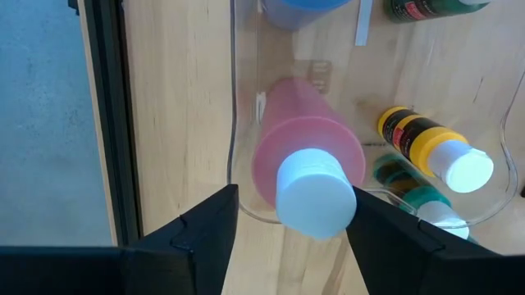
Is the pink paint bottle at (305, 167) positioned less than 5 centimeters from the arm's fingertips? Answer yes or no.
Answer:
yes
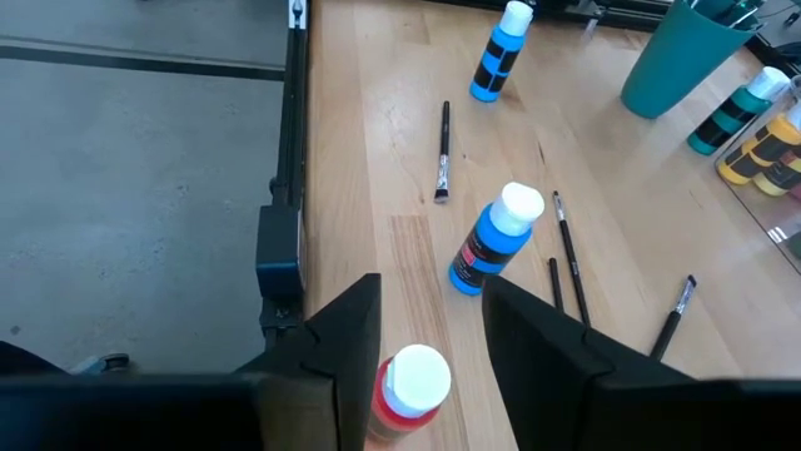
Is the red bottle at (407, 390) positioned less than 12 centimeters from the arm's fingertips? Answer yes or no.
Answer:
yes
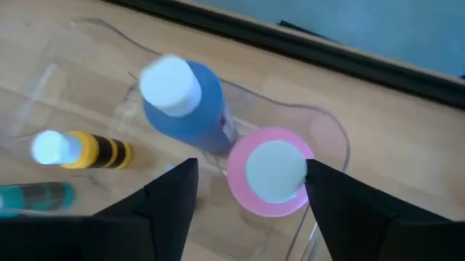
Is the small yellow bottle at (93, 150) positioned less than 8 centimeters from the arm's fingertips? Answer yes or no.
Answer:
no
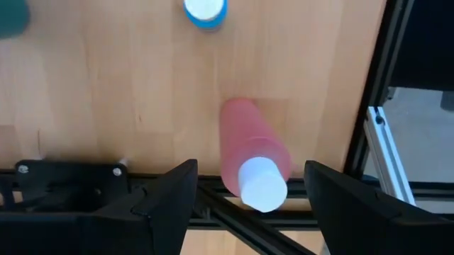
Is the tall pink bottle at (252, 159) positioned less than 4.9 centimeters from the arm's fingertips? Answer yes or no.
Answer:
yes
